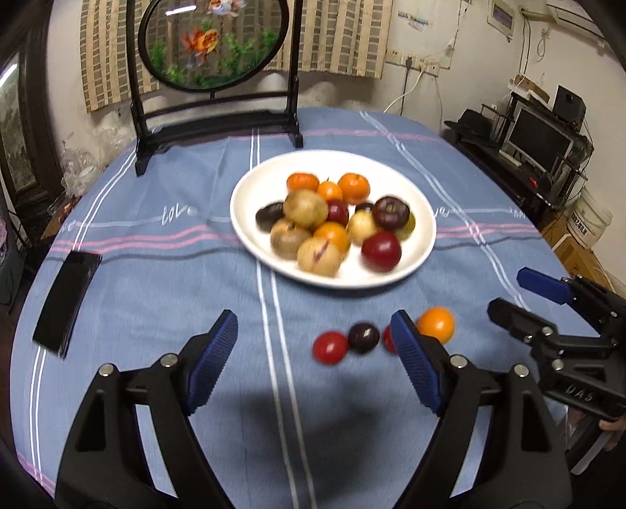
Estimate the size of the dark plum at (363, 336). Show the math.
Actual size ~ 2.7 cm
Edges: (347, 340), (380, 334)
Size in pixels = sqrt((380 - 347)**2 + (340 - 334)**2) = 34 px
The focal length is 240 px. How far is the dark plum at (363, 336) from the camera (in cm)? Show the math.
Distance from the camera = focal length * actual size / size in pixels = 240 * 2.7 / 34 = 19.1 cm
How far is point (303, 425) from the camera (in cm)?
14.8
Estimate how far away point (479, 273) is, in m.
0.257
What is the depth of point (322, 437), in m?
0.141
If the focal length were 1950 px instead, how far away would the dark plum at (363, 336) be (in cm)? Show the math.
Distance from the camera = focal length * actual size / size in pixels = 1950 * 2.7 / 34 = 154.9 cm
